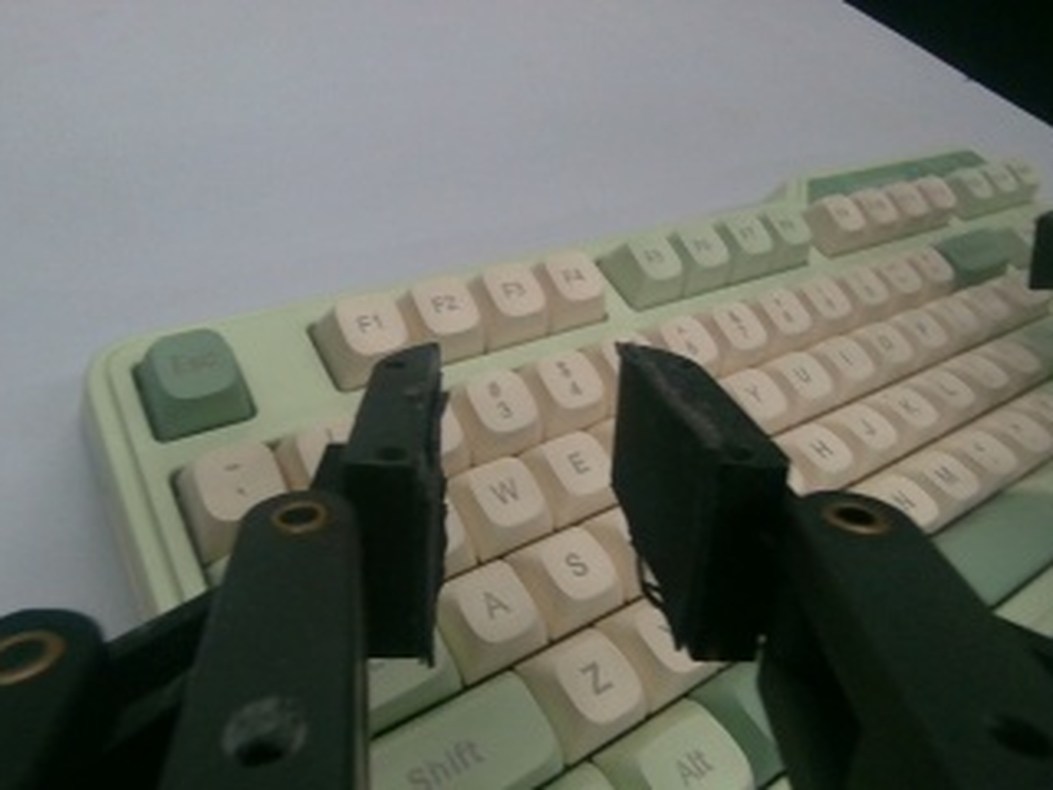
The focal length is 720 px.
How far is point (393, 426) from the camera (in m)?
0.080
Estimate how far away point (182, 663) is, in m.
0.068
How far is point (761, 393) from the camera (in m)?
0.174
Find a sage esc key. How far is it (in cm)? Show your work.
Location: (192, 383)
Endpoints: (140, 400), (239, 367)
Size in the image = √((239 − 140)² + (400 − 367)²) = 104 px
Real size ≈ 2.0 cm
Distance = focal length × real size / size in the image = 720 × 2.0 / 104 = 13.8 cm
